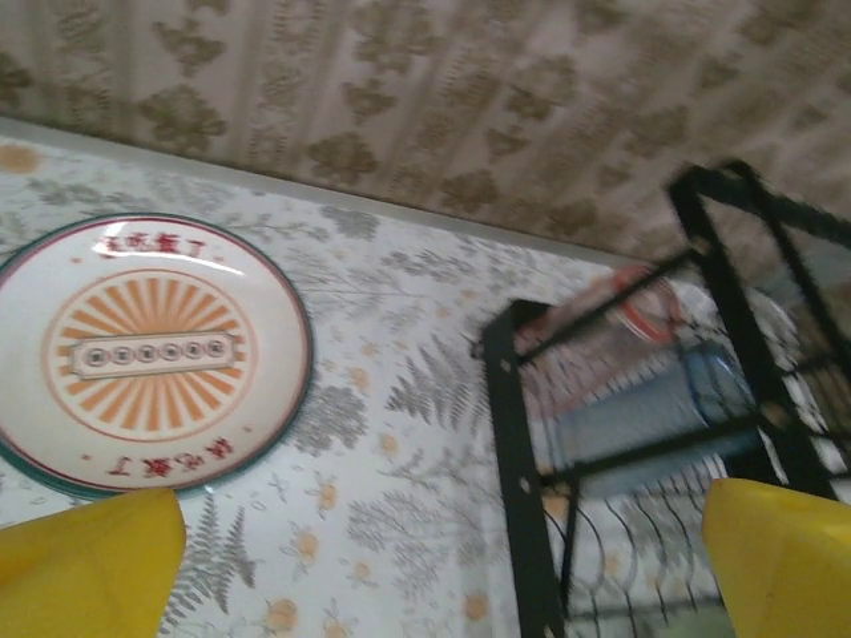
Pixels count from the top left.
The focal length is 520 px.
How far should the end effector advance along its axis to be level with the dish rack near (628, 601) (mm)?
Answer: 215 mm
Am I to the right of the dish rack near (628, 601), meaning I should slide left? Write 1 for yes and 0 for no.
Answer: 0
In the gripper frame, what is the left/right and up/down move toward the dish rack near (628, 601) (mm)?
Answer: 163 mm right / 327 mm down
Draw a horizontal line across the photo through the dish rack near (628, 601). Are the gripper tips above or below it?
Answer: above
